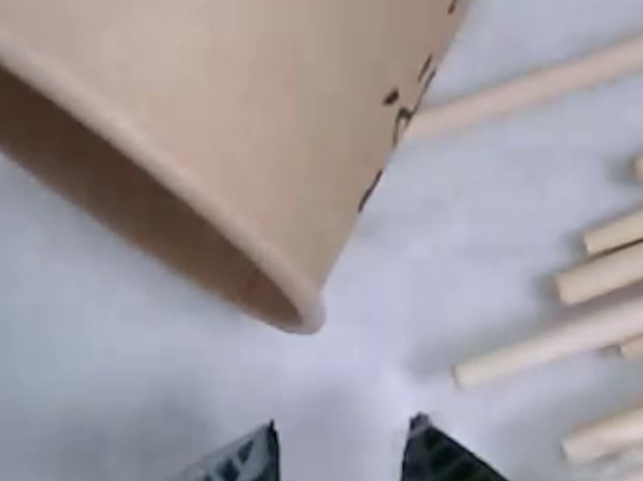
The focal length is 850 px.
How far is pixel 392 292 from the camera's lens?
13.7 cm

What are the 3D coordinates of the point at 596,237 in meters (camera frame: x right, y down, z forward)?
(0.043, 0.000, 0.134)

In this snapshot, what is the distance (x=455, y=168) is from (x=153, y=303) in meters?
0.054

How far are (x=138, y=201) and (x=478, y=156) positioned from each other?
5.5 cm

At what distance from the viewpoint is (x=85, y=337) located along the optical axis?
139 millimetres

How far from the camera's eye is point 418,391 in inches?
5.26

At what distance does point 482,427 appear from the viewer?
0.132 meters

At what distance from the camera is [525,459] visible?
0.130 metres

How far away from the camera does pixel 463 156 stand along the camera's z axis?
0.460 ft

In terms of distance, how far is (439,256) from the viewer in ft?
0.450

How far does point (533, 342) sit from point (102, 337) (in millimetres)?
69

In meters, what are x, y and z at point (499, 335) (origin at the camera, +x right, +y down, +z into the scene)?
(0.028, 0.015, 0.134)

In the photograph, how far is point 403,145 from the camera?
0.142 meters

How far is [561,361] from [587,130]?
1.47 inches

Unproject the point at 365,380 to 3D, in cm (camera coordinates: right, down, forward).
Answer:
(0.7, 2.2, 13.5)

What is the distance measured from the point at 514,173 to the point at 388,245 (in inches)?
0.91

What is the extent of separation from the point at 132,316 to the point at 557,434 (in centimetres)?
7.0

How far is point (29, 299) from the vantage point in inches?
5.57
